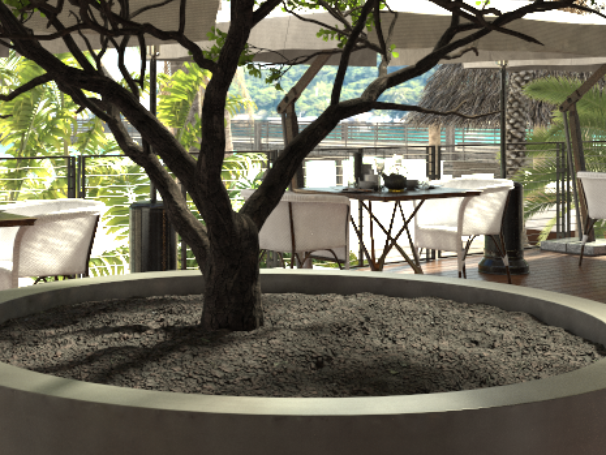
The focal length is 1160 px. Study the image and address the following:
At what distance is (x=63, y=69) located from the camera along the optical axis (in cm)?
248

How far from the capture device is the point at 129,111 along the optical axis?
252cm

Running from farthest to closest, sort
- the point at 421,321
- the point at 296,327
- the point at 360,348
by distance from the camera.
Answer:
the point at 421,321, the point at 296,327, the point at 360,348

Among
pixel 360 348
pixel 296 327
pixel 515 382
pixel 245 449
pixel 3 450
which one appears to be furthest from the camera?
pixel 296 327

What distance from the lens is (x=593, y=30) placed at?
25.2ft

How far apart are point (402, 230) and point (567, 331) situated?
542 cm

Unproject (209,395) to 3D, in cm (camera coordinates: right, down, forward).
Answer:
(-15, 27, 192)

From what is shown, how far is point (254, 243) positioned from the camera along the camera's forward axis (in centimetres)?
251

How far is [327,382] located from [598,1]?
26.8m

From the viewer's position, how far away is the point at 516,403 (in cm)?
191

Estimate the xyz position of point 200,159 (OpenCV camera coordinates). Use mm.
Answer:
(-211, -138, 2358)

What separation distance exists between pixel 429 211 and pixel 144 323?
6.22 metres

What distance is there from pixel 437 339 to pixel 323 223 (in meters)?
4.95

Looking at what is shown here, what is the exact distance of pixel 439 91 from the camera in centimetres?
3040

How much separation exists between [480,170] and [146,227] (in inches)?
1456

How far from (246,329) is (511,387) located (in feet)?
2.16

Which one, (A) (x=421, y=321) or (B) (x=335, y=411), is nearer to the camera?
(B) (x=335, y=411)

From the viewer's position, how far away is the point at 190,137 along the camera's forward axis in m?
14.3

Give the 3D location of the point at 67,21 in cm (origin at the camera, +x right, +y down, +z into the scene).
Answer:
(-108, -94, 520)

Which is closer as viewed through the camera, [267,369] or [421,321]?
[267,369]

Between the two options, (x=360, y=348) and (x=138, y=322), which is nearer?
(x=360, y=348)

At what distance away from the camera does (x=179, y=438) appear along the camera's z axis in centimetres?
183

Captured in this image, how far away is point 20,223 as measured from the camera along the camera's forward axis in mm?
5862
